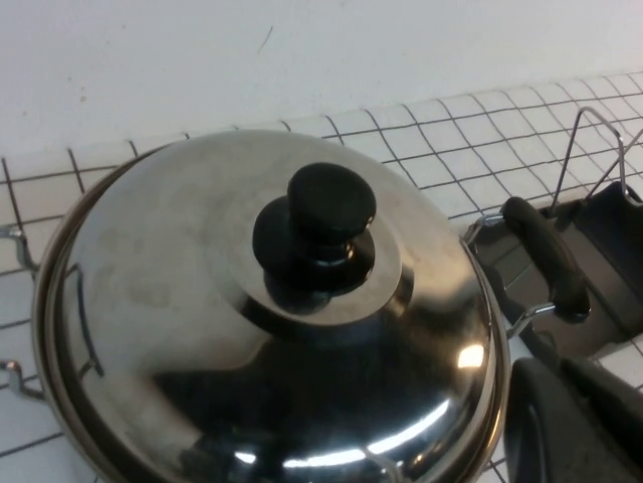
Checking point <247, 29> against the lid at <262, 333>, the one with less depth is the lid at <262, 333>.
